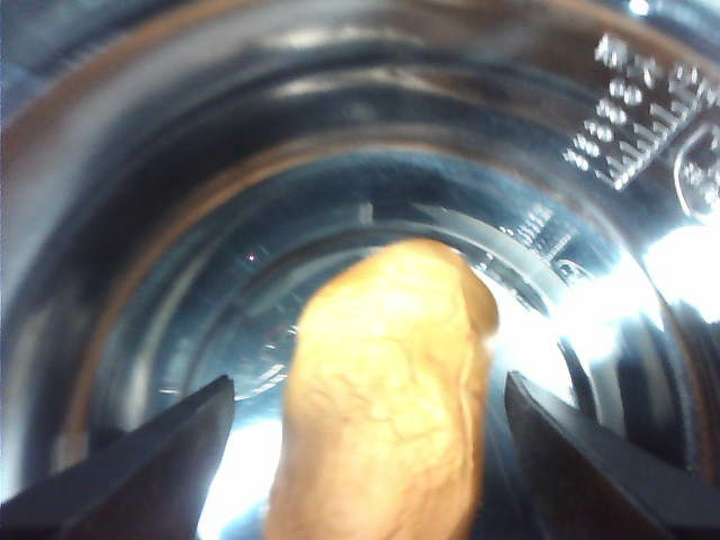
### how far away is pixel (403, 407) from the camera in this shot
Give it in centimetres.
about 10.0cm

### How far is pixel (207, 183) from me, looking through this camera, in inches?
about 6.3in

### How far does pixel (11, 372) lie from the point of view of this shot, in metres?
about 0.136m

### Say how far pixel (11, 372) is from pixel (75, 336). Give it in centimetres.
about 2.2cm

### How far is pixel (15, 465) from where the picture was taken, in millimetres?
about 137mm

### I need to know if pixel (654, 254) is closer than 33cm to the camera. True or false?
true

